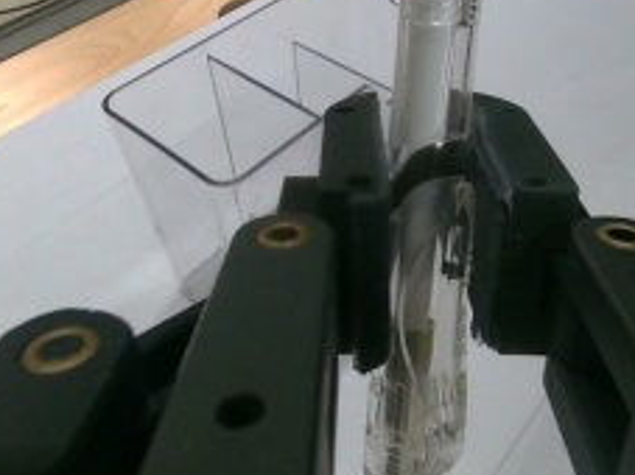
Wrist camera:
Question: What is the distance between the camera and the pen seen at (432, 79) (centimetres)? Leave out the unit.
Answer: 9.8

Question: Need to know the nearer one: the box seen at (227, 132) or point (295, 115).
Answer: point (295, 115)

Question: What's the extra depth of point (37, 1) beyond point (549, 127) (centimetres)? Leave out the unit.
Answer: 134.8

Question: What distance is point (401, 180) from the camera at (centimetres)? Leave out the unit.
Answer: 10.1

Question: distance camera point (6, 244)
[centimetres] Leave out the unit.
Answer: 29.3

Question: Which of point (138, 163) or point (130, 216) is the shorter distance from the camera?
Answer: point (138, 163)

